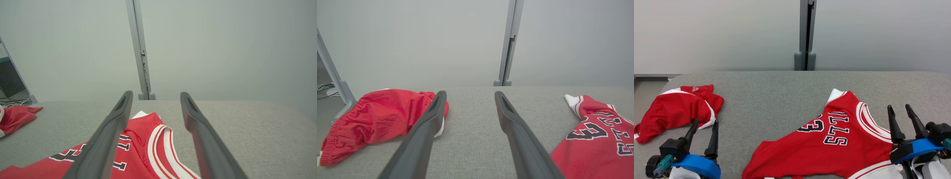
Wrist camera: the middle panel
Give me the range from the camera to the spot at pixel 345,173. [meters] 0.22 meters.
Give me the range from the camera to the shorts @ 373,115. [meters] 0.25 meters.
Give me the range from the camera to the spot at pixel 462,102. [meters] 0.39 meters.
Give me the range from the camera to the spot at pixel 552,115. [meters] 0.34 meters.
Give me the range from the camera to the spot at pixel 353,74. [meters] 0.74 meters.
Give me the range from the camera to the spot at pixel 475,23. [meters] 0.63 meters.
